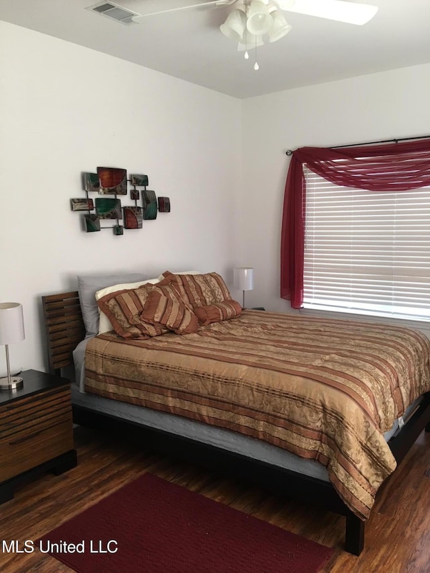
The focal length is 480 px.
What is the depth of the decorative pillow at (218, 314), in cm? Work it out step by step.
Edge pixels: (196, 317), (241, 307)
True span: about 34.4 cm
Apparent span = sqrt((241 - 196)^2 + (317 - 307)^2) = 46 px
Distance = focal length * true span / apparent span = 480 * 34.4 / 46 = 359.0 cm
